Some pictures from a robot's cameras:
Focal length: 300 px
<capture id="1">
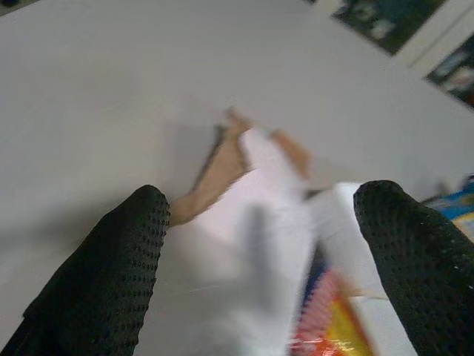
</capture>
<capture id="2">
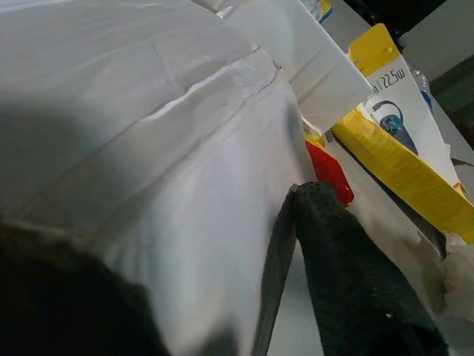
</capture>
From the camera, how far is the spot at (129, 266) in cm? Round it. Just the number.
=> 7
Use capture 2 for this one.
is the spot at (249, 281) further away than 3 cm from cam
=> Yes.
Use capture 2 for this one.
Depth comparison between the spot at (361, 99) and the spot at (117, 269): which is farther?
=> spot at (361, 99)
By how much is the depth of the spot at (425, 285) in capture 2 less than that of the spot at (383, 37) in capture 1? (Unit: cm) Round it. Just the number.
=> 69
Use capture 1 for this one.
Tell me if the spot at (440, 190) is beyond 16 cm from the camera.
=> Yes.
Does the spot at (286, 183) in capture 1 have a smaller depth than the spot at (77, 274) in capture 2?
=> No.
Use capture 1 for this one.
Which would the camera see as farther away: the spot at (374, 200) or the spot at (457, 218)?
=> spot at (457, 218)
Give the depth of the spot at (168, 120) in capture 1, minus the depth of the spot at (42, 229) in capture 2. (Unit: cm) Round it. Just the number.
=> 18
